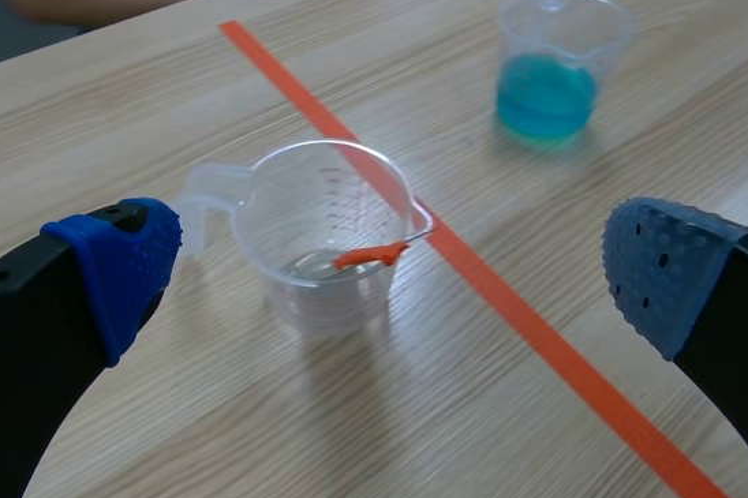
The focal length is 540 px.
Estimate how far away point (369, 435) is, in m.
0.28
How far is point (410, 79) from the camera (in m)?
0.47
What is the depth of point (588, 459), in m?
0.28
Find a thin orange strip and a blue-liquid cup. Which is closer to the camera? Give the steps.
Thin orange strip: at (610, 405), depth ≈ 29.5 cm
Blue-liquid cup: at (565, 37), depth ≈ 43.3 cm
Comparison: 29.5 < 43.3
Closer to the camera: thin orange strip
